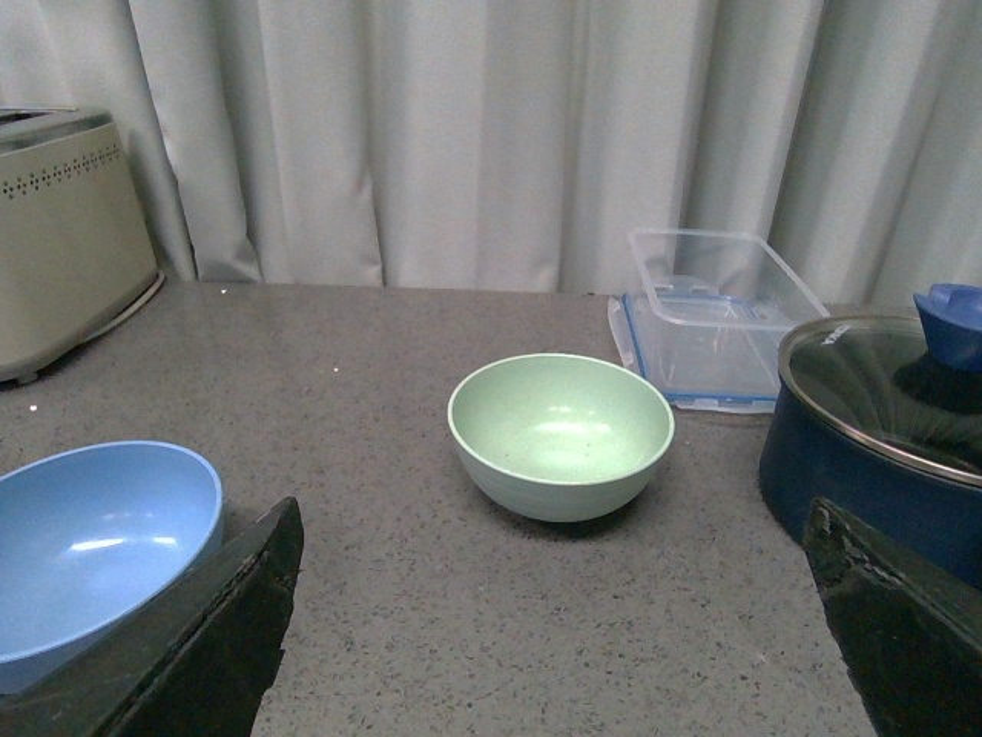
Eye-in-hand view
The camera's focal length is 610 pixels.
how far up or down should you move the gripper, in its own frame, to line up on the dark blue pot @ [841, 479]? down 13.3 centimeters
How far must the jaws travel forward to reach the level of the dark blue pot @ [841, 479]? 16.9 centimeters
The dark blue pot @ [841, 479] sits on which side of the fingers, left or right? right
